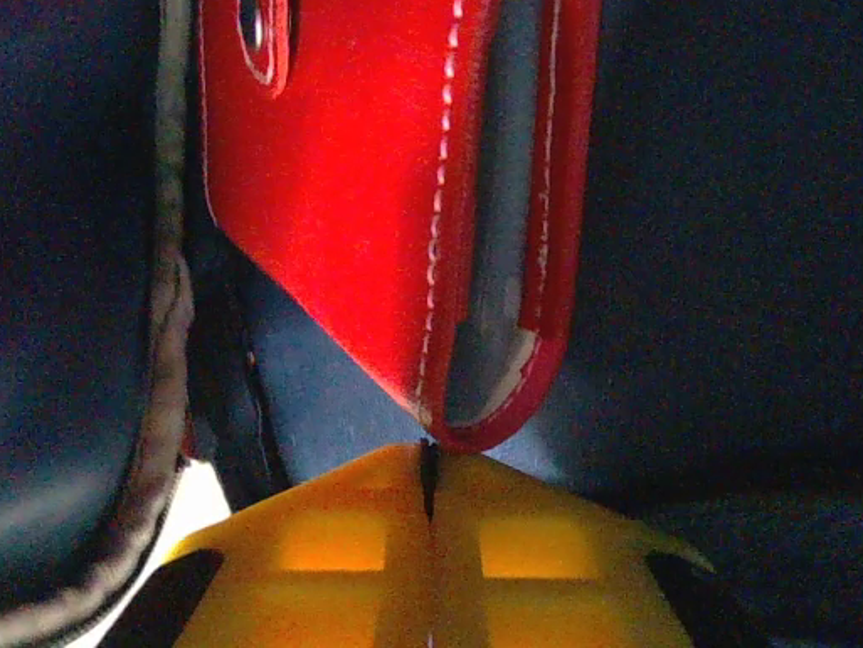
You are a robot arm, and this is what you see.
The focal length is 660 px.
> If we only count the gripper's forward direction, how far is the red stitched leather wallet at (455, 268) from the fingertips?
Around 0.7 cm.
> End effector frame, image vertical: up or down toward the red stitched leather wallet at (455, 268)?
Up.
